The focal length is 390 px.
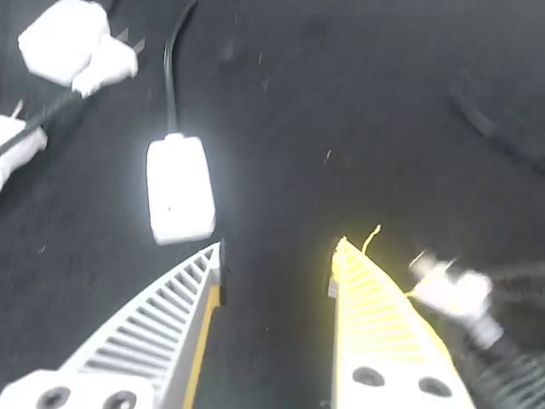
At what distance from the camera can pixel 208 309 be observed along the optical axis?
0.329ft

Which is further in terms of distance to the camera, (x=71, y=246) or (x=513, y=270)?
(x=513, y=270)

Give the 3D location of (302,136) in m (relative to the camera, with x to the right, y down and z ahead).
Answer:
(0.026, -0.039, 0.243)

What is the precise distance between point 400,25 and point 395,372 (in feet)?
0.97

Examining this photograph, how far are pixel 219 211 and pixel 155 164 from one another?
42 millimetres

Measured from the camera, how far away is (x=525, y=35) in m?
0.32

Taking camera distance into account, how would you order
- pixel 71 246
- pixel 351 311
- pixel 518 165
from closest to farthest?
pixel 351 311 → pixel 71 246 → pixel 518 165

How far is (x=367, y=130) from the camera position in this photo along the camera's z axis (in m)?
0.25

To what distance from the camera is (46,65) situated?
0.731 ft

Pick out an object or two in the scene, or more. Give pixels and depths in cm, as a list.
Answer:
- socket (179, 188): 18.8 cm

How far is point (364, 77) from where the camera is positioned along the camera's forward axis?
27.4 centimetres

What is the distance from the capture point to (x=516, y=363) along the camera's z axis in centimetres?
13.1

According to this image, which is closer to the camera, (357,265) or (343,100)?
(357,265)

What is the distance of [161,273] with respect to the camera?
19.0 cm

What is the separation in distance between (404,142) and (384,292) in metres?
0.18

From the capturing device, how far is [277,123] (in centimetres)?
24.5

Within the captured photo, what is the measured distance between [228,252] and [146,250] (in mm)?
41

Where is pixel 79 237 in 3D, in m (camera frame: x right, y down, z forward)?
(-0.090, 0.019, 0.193)
